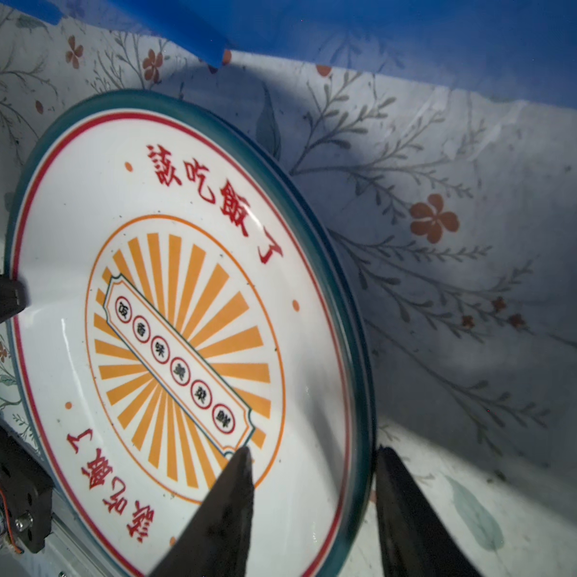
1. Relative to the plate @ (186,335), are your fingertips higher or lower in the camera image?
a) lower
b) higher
a)
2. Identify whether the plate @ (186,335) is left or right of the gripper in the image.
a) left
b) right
a)
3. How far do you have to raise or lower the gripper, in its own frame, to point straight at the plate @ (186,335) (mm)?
5 mm up
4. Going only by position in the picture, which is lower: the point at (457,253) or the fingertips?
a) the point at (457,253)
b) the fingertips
b)
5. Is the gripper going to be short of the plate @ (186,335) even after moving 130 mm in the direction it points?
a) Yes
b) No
b)
